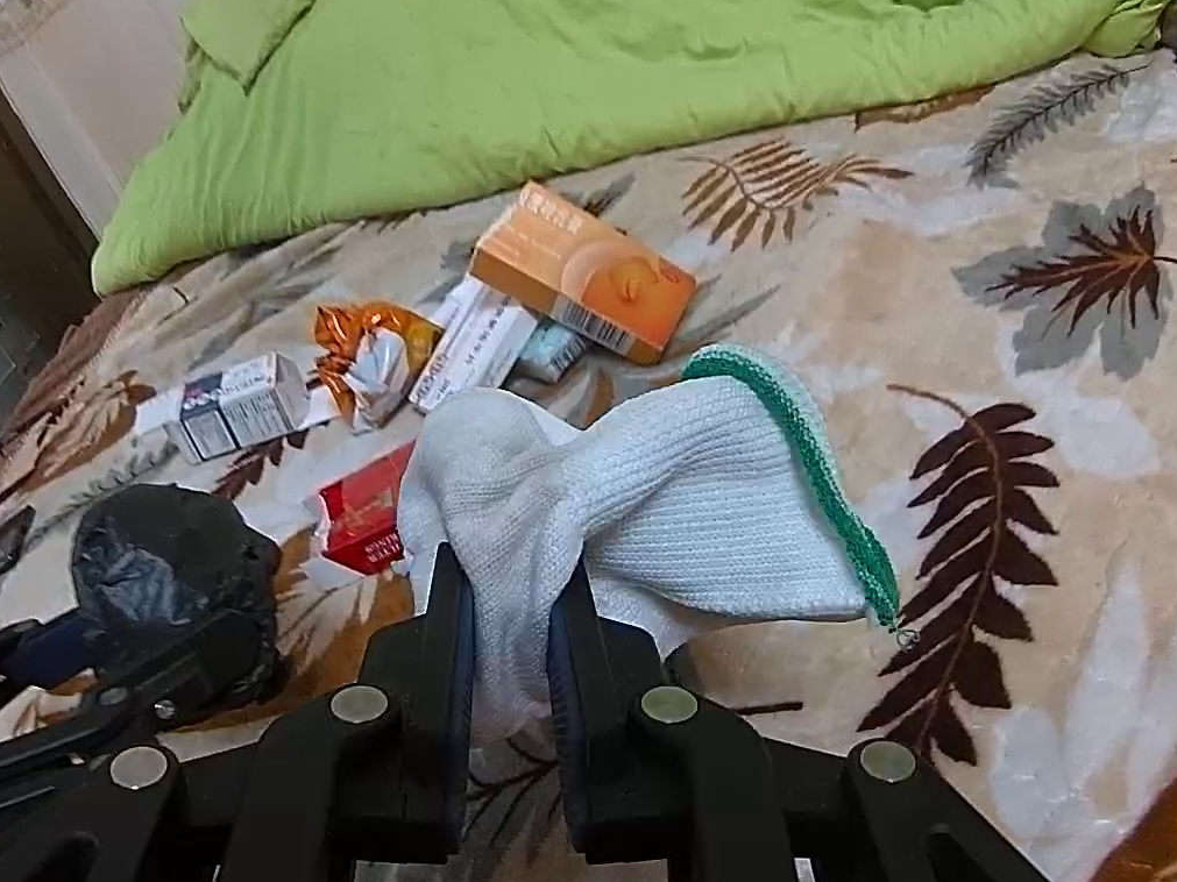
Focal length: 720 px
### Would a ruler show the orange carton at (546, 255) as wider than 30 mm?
Yes

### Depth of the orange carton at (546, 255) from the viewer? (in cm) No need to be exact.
34 cm

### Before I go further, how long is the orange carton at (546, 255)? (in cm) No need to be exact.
10 cm

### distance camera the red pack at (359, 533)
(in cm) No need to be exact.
30 cm

